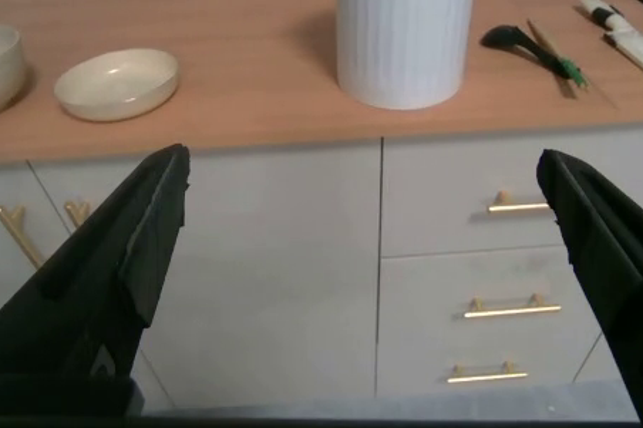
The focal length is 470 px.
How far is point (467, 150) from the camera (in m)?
0.515
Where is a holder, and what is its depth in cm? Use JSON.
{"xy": [406, 6], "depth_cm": 41.2}
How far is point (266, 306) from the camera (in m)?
0.694
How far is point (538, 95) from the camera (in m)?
0.502
